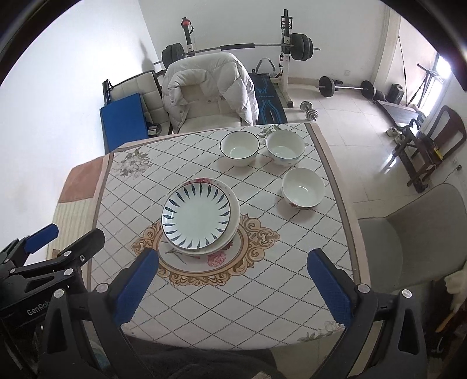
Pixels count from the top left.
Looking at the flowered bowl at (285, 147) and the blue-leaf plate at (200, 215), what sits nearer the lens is the blue-leaf plate.
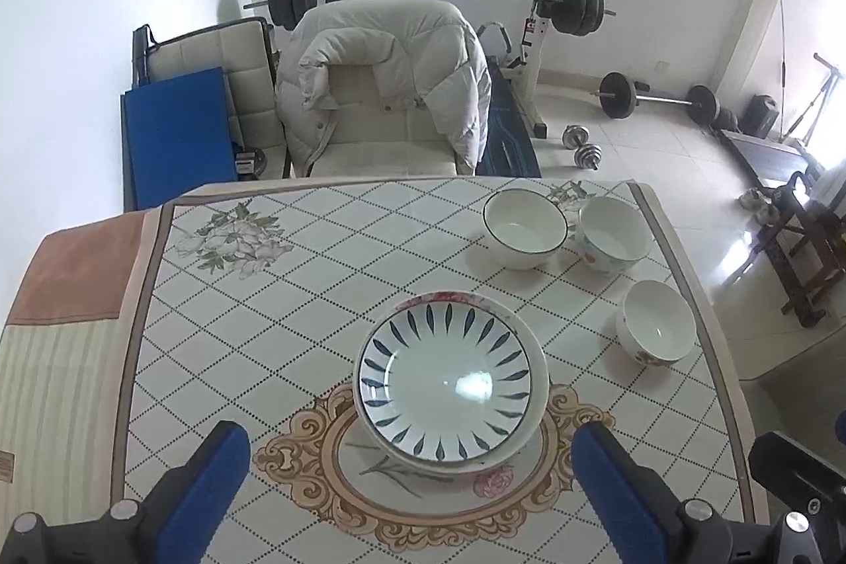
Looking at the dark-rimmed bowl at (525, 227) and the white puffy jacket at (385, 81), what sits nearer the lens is the dark-rimmed bowl.
